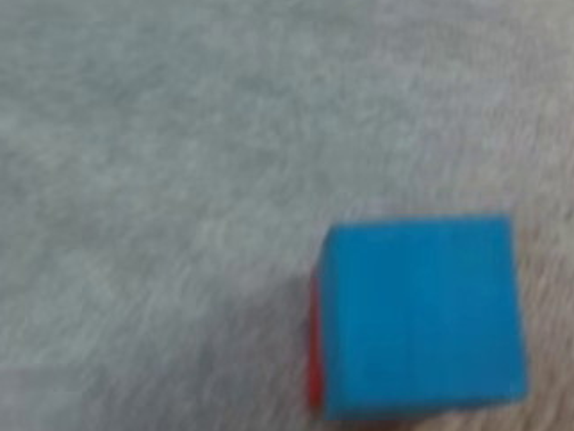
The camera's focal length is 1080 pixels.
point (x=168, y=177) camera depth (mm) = 321
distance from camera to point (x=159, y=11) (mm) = 335
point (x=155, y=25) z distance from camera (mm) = 334
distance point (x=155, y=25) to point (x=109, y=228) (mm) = 66
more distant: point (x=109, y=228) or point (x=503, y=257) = point (x=109, y=228)
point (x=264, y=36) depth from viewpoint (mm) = 335
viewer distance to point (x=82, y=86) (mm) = 327
